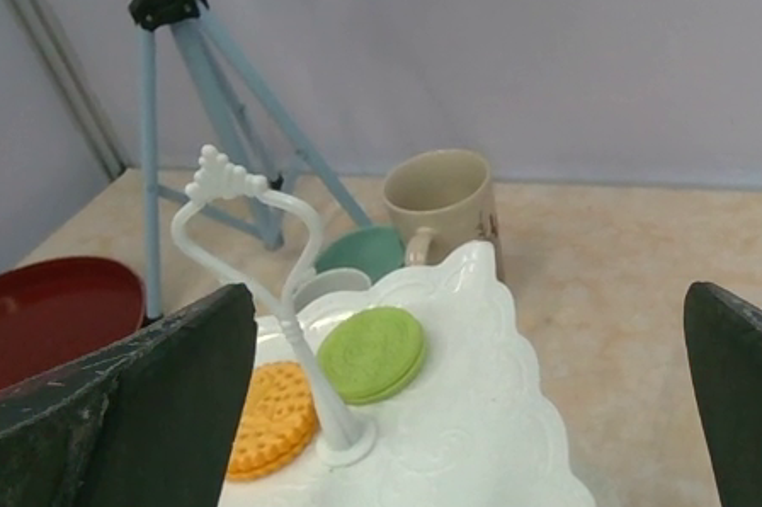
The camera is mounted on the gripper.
the green cookie offset from the gripper tips along pointing direction - 62 millimeters
the green cookie lateral side relative to the gripper - left
